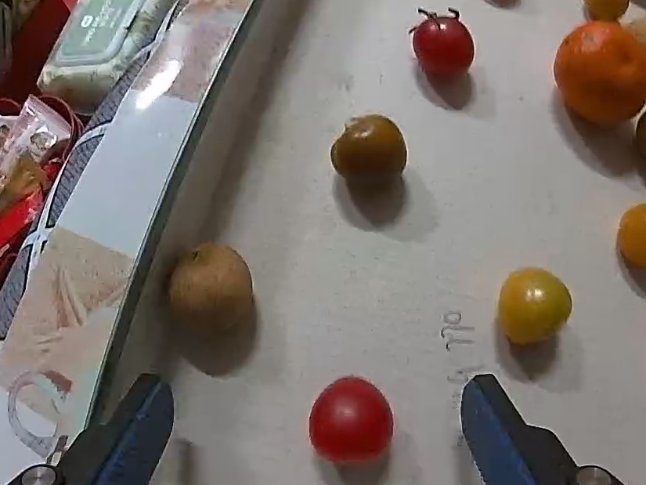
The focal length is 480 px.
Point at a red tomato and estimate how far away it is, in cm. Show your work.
Position in the image: (350, 420)
Edge pixels: (308, 423), (394, 423)
Apparent size = 394 - 308 = 86 px
True size ≈ 2.2 cm
Depth = focal length * true size / apparent size = 480 * 2.2 / 86 = 12.3 cm
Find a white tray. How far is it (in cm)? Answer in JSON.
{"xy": [468, 204], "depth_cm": 15.1}
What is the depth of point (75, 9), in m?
0.370
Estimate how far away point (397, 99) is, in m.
0.164
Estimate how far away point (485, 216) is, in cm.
15.0
